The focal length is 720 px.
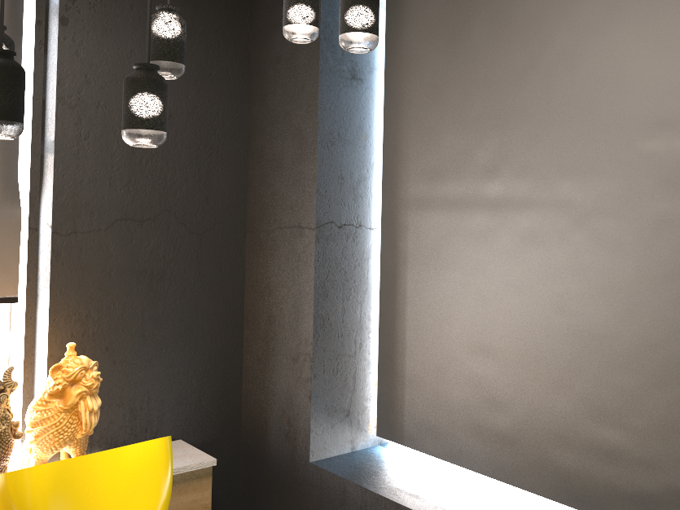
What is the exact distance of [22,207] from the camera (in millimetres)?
3823

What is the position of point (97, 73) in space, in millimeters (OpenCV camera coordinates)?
(-1246, -931, 3685)

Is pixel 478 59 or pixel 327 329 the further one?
pixel 327 329

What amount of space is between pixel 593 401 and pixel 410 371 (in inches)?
42.5

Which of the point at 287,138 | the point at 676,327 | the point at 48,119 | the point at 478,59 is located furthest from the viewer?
the point at 287,138

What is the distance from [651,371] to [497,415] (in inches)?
32.4

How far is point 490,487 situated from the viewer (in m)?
3.50

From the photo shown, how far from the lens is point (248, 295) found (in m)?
4.28

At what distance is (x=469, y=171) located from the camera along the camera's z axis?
3487 millimetres

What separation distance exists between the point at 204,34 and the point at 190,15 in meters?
0.13

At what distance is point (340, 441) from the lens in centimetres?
394

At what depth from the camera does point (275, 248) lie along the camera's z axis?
405 cm

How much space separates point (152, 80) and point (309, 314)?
2.02m

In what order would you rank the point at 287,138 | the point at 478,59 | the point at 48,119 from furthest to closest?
the point at 287,138
the point at 48,119
the point at 478,59

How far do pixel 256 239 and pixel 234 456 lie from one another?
1281 millimetres

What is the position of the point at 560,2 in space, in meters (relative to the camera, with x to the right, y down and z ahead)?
(0.97, -1.11, 3.05)

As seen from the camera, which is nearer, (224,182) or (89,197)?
(89,197)

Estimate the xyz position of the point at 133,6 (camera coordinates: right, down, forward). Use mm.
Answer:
(-1095, -1321, 3781)

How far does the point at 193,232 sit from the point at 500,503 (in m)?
2.13

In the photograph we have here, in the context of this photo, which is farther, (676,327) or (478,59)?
(478,59)

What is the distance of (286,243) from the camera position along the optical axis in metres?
3.97

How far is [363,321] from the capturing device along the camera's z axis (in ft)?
13.1

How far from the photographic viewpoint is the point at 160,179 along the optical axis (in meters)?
3.94
